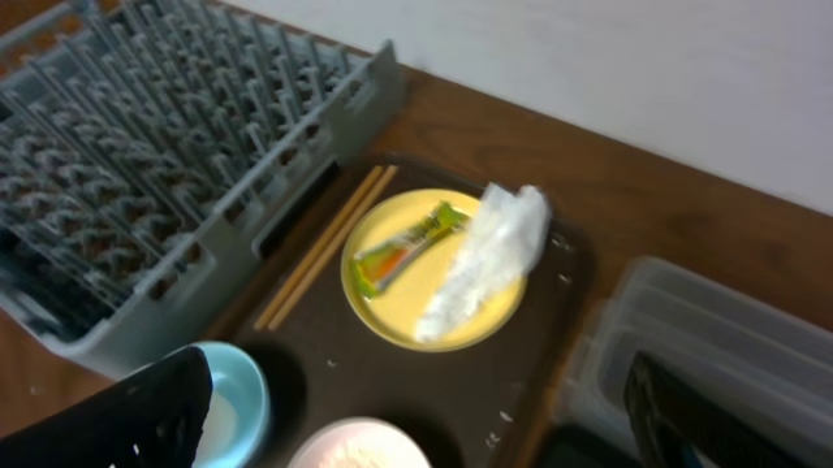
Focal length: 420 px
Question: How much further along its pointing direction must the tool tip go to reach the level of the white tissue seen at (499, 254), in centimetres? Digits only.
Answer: 30.9

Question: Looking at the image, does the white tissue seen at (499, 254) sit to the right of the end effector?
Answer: Yes

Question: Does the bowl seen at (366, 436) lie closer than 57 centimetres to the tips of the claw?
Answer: Yes

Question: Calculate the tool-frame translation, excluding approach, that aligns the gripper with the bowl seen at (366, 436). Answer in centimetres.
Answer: left 3.8, down 22.0

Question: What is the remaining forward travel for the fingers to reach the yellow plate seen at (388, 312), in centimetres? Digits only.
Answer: 28.4

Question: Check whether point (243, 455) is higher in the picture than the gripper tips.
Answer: No

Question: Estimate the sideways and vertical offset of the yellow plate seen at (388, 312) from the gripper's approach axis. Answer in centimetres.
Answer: left 2.6, down 18.1

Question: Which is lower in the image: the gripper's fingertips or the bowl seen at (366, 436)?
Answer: The bowl seen at (366, 436)

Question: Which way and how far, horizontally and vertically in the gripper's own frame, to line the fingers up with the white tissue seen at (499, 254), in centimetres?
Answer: right 8.5, down 12.7

